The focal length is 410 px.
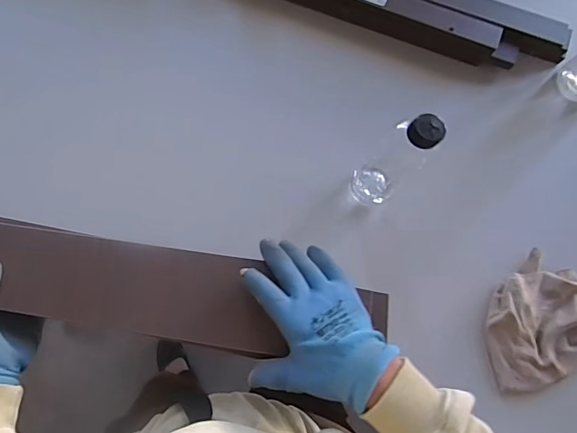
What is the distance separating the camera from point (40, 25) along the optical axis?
725mm

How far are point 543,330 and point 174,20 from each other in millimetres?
822

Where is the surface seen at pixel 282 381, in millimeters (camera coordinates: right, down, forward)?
(-11, 162, 425)

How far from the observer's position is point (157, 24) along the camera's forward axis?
2.522 feet

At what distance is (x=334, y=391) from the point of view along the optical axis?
0.404m

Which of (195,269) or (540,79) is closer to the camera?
(195,269)

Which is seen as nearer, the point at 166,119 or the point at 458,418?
the point at 458,418

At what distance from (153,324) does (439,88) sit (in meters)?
0.652

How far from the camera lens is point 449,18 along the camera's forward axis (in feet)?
2.531

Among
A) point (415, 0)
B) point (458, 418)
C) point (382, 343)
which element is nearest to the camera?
point (458, 418)

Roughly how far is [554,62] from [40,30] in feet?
3.258

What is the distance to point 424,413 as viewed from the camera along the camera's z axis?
14.79 inches

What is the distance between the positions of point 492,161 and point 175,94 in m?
0.616

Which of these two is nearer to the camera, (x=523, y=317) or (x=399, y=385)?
(x=399, y=385)

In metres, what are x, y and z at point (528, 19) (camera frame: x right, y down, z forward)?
(0.447, -0.378, 0.828)

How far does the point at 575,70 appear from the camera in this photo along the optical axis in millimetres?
816

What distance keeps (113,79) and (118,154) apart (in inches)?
6.06

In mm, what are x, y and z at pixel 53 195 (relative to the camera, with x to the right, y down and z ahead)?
(-475, -41, 763)

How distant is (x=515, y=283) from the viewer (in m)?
0.691

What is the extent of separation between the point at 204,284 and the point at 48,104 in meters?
0.557

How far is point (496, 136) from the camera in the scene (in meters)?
0.806

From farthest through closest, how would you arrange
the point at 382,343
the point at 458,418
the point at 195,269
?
the point at 195,269
the point at 382,343
the point at 458,418

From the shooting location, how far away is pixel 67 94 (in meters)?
0.763
